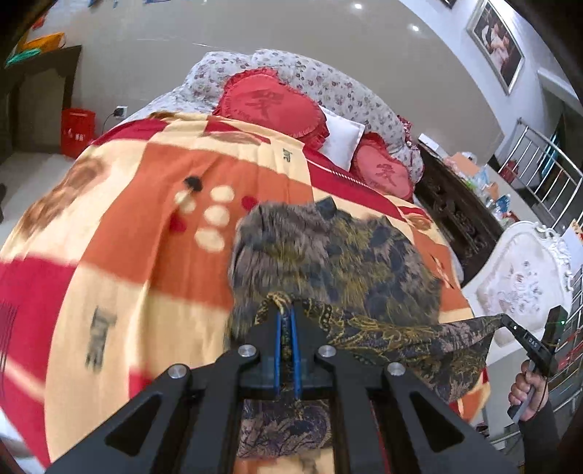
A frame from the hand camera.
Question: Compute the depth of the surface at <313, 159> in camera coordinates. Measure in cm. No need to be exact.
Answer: 54

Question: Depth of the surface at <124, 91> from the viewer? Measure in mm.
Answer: 797

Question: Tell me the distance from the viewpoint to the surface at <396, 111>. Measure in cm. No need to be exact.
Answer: 111

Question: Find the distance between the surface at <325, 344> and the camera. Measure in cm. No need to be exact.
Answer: 9

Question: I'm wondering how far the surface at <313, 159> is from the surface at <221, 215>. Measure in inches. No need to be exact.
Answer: 13

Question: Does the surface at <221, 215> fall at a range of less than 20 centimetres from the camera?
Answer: No

